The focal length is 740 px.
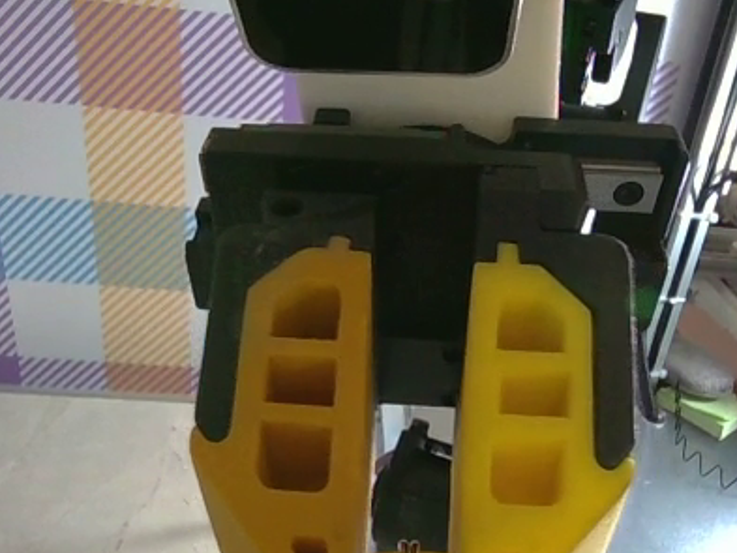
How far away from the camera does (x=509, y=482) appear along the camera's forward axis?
110 mm

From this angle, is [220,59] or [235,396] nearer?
[235,396]

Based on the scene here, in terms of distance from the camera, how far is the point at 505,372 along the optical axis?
0.365 feet

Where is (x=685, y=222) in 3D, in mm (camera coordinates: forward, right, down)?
(694, 304, -52)

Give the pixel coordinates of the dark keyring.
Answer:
(413, 477)

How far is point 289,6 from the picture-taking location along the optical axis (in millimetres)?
118

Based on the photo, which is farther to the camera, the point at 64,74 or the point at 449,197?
the point at 64,74

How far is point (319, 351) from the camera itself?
11.4 centimetres

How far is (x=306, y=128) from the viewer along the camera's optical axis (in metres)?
0.143

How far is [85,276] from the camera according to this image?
0.737 meters

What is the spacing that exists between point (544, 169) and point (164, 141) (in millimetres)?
600

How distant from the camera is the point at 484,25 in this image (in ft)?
0.385

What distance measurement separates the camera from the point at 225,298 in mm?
120

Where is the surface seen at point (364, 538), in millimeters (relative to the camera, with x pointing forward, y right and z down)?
(106, 0, 38)

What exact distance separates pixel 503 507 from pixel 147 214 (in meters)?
0.658

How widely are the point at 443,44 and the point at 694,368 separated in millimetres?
731

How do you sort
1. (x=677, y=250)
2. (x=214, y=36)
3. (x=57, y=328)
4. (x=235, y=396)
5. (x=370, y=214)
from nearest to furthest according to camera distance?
(x=235, y=396), (x=370, y=214), (x=214, y=36), (x=677, y=250), (x=57, y=328)

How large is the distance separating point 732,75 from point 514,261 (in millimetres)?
617
